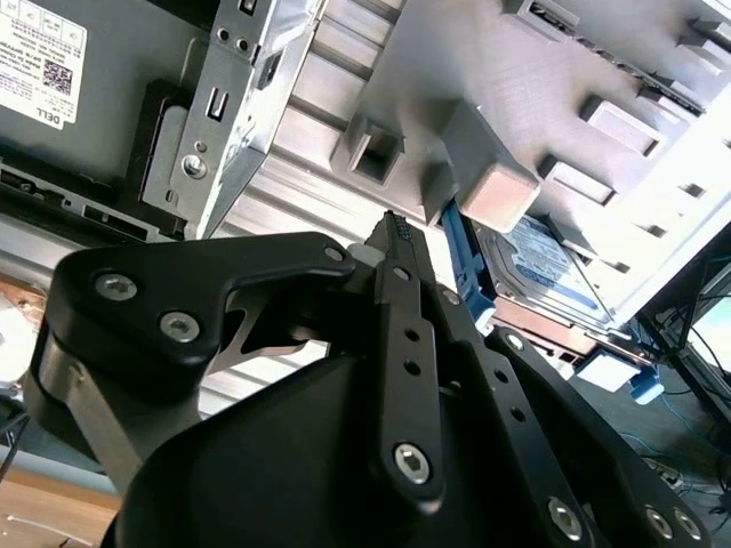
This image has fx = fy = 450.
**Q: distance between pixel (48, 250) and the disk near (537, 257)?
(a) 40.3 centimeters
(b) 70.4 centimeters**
(a)

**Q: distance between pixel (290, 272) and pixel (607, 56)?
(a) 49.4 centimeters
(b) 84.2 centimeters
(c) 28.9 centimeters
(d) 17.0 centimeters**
(c)

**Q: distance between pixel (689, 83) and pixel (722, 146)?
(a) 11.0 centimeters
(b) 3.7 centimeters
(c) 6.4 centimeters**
(c)

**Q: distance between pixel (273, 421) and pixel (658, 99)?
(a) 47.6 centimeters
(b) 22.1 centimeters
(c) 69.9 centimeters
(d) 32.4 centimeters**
(d)

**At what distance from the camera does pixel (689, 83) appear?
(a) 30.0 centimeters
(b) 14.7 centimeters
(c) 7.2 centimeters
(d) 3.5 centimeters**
(a)

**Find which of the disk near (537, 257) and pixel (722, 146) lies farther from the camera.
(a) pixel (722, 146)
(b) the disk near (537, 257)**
(a)

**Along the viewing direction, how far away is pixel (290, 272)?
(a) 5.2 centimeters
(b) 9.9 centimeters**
(b)

